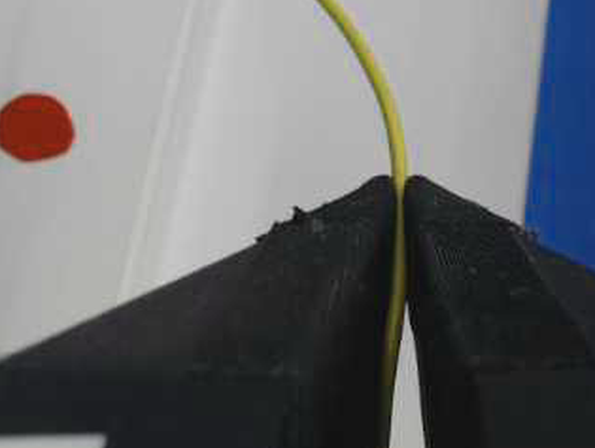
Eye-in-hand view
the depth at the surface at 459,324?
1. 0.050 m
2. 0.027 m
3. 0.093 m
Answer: 3
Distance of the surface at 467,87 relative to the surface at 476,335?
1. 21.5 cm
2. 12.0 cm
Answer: 1
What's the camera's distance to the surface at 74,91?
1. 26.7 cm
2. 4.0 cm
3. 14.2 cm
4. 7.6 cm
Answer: 1
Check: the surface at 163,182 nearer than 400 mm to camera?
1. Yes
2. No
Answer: 1
